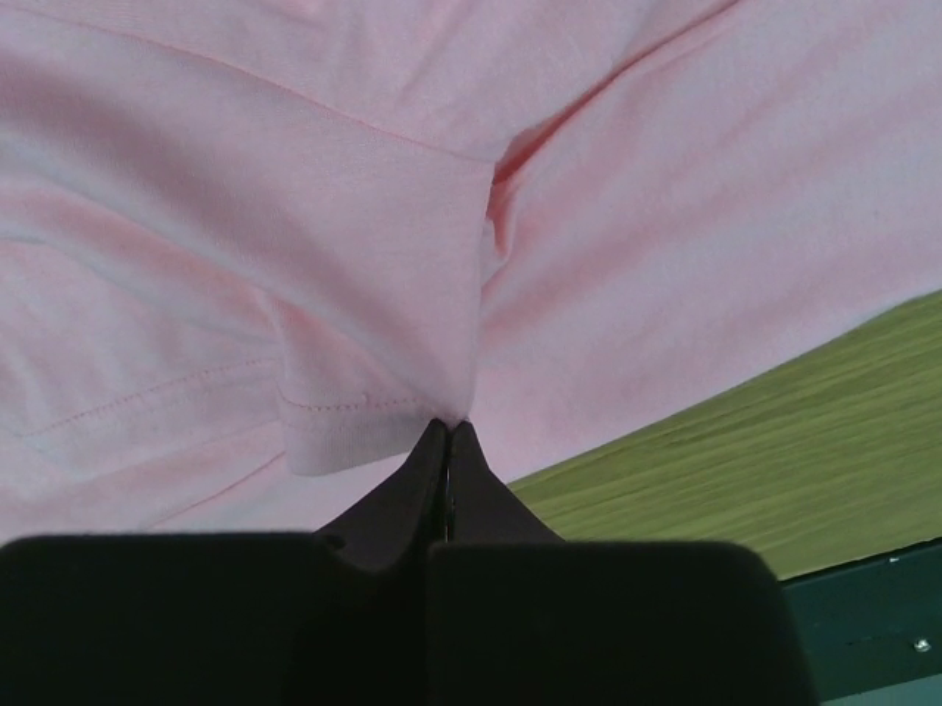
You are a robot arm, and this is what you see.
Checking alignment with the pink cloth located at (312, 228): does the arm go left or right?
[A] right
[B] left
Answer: [B]
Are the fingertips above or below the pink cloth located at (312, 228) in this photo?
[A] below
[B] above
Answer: [A]
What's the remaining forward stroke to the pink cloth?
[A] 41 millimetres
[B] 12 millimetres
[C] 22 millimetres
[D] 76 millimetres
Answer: [A]
